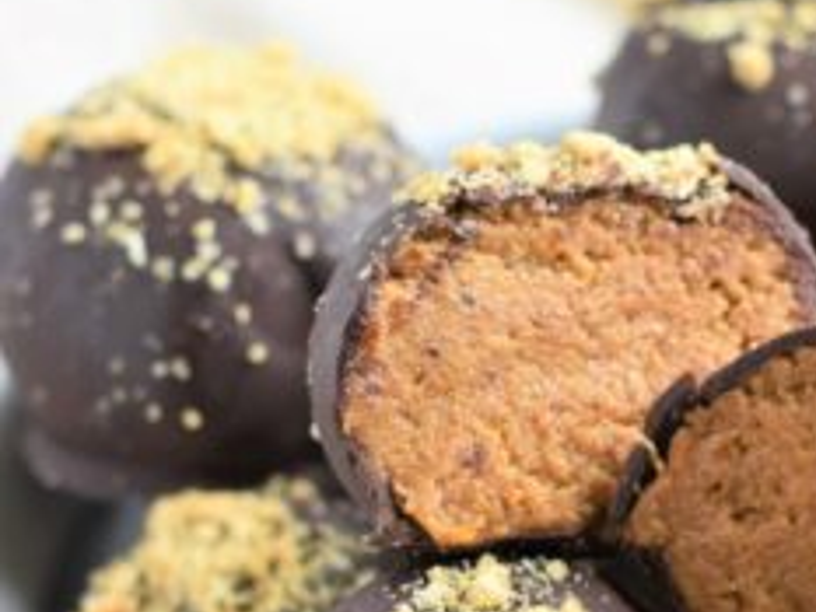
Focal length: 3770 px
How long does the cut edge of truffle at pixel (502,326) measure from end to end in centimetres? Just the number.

3.1

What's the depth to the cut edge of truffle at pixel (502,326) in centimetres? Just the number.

22.6

